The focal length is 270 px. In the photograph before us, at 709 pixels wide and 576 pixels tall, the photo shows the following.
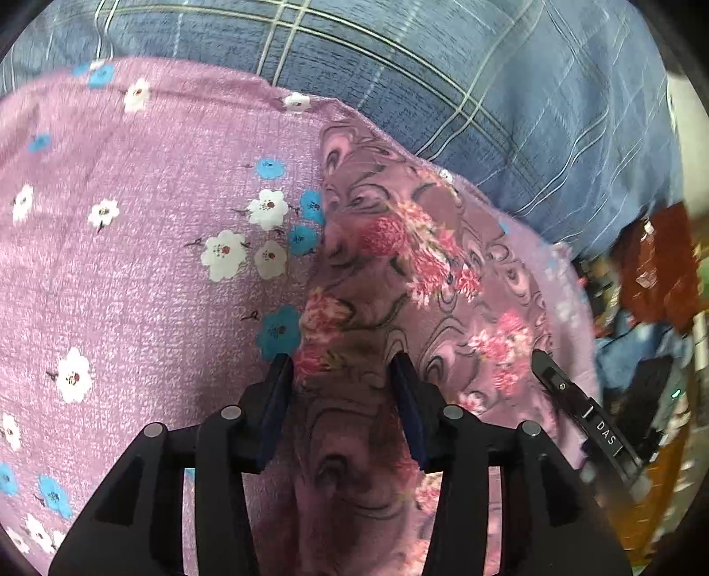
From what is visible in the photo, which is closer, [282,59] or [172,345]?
[172,345]

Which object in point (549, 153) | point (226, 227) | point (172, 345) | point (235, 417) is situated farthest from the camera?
point (549, 153)

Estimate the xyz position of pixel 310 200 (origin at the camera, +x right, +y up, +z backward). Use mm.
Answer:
(-19, 53, -156)

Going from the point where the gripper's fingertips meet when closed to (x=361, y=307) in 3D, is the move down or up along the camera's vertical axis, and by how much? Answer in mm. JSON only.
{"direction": "up", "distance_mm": 28}

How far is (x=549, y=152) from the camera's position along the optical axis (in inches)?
7.39

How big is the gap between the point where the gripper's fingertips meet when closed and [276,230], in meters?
0.08

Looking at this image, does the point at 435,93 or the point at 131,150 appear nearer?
the point at 131,150

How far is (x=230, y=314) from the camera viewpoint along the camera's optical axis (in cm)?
11.7

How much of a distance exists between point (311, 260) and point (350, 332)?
0.05 m

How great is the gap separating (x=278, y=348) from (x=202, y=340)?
0.116 ft

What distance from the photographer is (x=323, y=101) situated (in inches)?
6.49

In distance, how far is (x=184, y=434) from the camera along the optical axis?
6.7cm

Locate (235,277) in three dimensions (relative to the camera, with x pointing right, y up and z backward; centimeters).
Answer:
(-5.1, 0.6, -12.4)

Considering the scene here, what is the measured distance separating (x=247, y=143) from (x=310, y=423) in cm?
16.4

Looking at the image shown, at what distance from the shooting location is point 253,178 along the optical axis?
14.5 cm

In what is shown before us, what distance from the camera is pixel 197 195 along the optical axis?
0.13 m

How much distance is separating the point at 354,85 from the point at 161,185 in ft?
0.48

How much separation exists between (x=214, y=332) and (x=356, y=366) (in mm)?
64

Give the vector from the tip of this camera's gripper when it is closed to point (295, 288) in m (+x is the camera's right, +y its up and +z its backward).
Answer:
(-0.023, 0.036, -0.005)

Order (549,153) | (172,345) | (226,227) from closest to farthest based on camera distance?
(172,345) → (226,227) → (549,153)

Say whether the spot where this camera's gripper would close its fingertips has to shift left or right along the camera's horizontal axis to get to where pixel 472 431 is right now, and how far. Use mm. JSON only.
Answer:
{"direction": "right", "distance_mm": 38}

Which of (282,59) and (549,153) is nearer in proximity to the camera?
(282,59)

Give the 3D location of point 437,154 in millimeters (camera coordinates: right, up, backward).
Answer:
(82, 117, -206)

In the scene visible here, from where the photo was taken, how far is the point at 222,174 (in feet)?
0.45

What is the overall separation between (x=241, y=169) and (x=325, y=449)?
0.497 feet

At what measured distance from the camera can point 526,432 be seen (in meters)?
0.06

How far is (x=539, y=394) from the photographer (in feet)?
0.56
